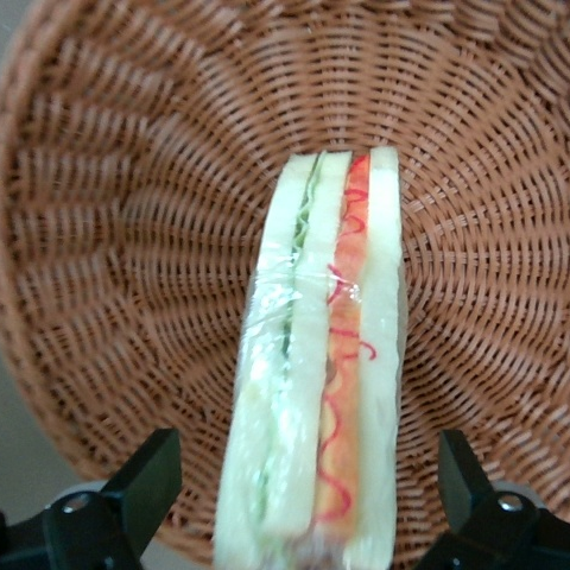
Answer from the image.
Move the jaws to point at the sandwich located at x=322, y=392: how far each way? (Unit: mm) Number only. Count right and down as positive. [+5, -28]
After a 30 millimeters push forward along its pointing axis, is the end effector still shy of the reddish-brown wicker basket located at x=534, y=238? Return a boolean. True
What distance is the sandwich located at x=322, y=392 from the camera at? (Unit: mm) Number only. 131
Q: lateral offset of the reddish-brown wicker basket located at x=534, y=238 from the end effector's fingertips. (Unit: mm) Number only. Use signs: + is right. +97
